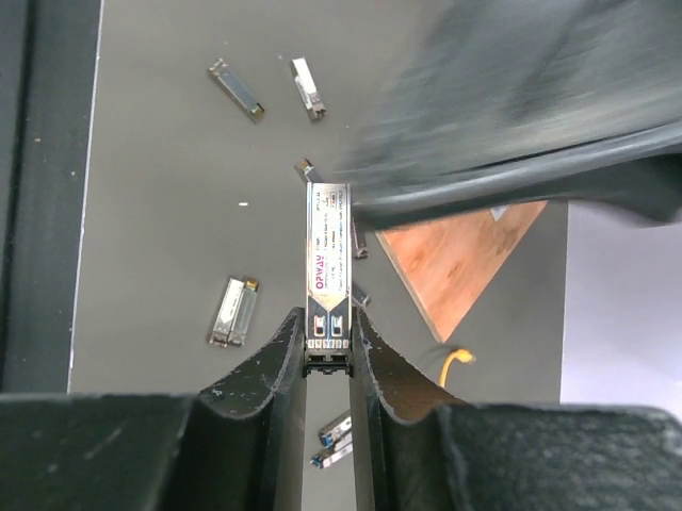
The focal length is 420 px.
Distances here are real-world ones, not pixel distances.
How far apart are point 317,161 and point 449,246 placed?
199 mm

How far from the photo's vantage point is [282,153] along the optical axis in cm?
38.2

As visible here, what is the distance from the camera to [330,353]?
118mm

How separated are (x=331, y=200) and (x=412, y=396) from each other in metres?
0.06

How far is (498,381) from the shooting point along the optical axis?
581mm

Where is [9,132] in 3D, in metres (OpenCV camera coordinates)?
(-0.213, -0.081, 0.265)

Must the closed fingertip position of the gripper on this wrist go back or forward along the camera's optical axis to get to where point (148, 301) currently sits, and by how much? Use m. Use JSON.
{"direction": "forward", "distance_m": 0.167}

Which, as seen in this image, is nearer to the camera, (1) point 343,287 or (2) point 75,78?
(1) point 343,287

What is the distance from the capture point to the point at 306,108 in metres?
0.40

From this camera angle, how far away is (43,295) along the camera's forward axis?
11.05 inches

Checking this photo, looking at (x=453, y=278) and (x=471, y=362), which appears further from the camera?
(x=471, y=362)

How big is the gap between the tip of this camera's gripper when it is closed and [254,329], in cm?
23.4

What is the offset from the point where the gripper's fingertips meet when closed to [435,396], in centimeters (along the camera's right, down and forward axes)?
(2.1, 0.5, -7.4)

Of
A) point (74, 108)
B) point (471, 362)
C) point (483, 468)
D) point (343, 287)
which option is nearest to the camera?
point (483, 468)

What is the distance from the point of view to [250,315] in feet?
1.20

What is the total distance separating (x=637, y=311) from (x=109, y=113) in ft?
2.35

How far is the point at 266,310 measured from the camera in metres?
0.37

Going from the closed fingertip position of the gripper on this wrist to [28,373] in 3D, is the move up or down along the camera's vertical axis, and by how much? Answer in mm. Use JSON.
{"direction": "down", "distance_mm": 56}

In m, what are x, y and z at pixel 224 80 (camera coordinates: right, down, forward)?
(-0.097, -0.149, 0.347)

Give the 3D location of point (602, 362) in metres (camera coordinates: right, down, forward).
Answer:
(0.414, 0.164, 0.654)

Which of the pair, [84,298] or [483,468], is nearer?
[483,468]

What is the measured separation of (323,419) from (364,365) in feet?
1.13

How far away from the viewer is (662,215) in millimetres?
156

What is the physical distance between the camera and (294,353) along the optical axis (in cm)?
10.1

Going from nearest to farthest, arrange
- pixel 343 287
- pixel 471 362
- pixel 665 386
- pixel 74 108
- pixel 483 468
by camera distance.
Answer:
pixel 483 468 → pixel 343 287 → pixel 74 108 → pixel 471 362 → pixel 665 386

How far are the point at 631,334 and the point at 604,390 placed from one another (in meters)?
0.10

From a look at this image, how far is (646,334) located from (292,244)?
21.94 inches
